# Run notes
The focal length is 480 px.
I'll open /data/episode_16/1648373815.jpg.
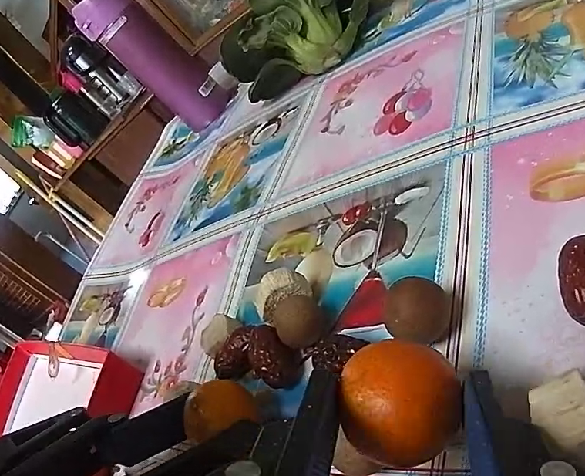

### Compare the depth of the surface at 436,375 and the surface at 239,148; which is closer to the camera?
the surface at 436,375

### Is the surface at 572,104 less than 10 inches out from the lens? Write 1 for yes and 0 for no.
1

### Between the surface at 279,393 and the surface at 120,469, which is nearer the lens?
the surface at 279,393

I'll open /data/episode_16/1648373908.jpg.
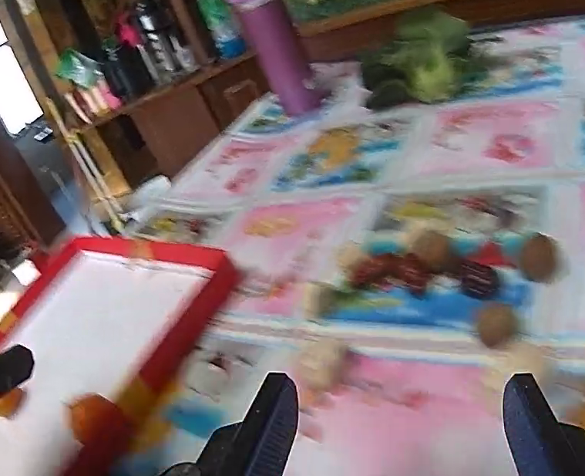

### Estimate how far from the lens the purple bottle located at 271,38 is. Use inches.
~22.4 inches

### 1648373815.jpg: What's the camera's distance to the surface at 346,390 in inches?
~4.4 inches

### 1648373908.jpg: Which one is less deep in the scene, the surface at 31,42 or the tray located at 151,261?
the tray located at 151,261

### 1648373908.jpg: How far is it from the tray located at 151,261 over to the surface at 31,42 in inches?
~83.7 inches

